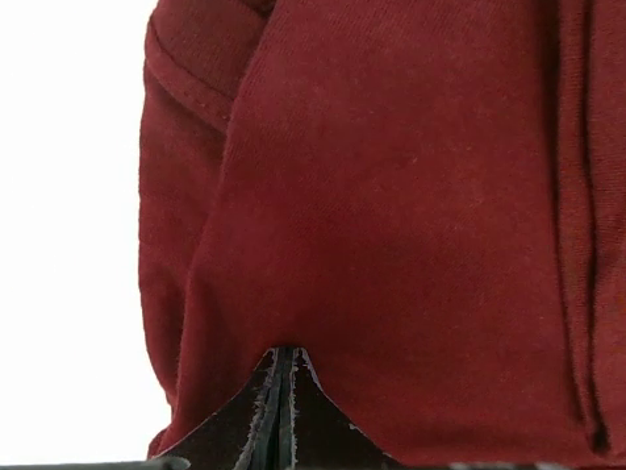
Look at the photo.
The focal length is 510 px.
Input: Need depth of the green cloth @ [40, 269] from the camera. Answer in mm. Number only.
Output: Can't see any green cloth.
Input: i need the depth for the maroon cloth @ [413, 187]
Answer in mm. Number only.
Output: 111
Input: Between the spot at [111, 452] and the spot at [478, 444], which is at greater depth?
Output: spot at [111, 452]
